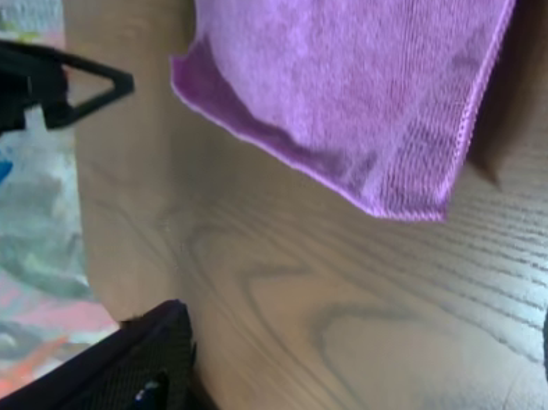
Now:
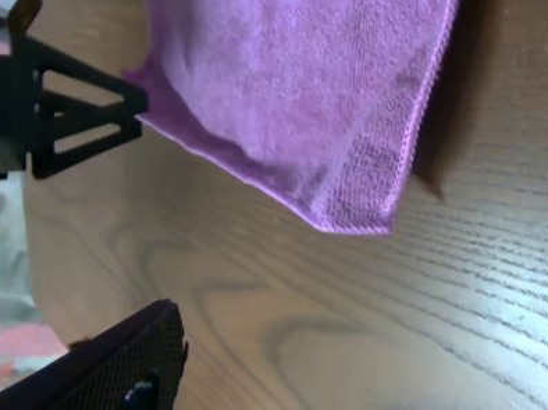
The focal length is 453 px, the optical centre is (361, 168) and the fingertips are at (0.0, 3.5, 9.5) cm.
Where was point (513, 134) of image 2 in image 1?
out of view
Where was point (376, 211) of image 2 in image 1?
[430, 197]
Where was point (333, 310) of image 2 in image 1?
[379, 297]
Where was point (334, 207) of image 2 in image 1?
[388, 192]
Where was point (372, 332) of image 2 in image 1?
[419, 321]
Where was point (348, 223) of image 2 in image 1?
[401, 208]
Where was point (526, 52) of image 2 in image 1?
out of view
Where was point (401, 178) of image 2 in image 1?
[457, 163]
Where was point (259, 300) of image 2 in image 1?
[304, 286]
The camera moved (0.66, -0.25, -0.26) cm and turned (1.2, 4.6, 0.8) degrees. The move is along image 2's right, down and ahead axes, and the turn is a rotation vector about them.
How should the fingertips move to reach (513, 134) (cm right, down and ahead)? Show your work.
Same point in image 1: out of view, so can't triangulate
Depth by eye ~ 15.9 cm
Right of the camera = (x - centre x) * depth / focal length = (513 - 361) * 15.9 / 453 = 5.3 cm
Down from the camera = (y - centre y) * depth / focal length = (134 - 168) * 15.9 / 453 = -1.2 cm
From the fingertips = (right, down, depth) - fingertips = (5.3, -1.2, 15.9) - (0.0, 3.5, 9.5) = (5.3, -4.7, 6.4) cm
Would the fingertips close on that exact spot? no
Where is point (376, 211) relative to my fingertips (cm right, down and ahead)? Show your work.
Same point in image 1: (430, 197)
Lens distortion: small
Corrected for the turn = (430, 197) rotated by (-1.2, -4.6, -0.8) degrees = (394, 206)
Parallax in x = 394 - 376 = 18 px
Pixels from centre = 394 - 361 = 33 px
Depth = (focal length * move right - pixels from centre * move ahead) / parallax = (453 * 0.66 - 33 * (-0.26)) / 18 = (298.98 - (-8.58)) / 18 = 307.56 / 18 = 17.1 cm
Right of the camera = (x - centre x) * depth / focal length = (376 - 361) * 17.1 / 453 = 0.6 cm
Down from the camera = (y - centre y) * depth / focal length = (211 - 168) * 17.1 / 453 = 1.6 cm
From the fingertips = (right, down, depth) - fingertips = (0.6, 1.6, 17.1) - (0.0, 3.5, 9.5) = (0.6, -1.9, 7.6) cm
Would the fingertips close on that exact spot? no
